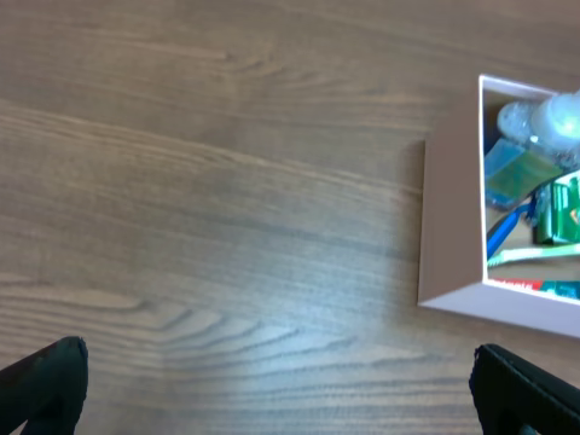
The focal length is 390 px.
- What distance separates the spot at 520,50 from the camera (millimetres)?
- 507 millimetres
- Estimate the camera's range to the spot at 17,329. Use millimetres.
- 306 millimetres
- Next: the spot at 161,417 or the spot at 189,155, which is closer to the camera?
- the spot at 161,417
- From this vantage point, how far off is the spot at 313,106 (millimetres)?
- 428 millimetres
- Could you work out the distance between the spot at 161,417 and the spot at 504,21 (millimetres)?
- 609 millimetres
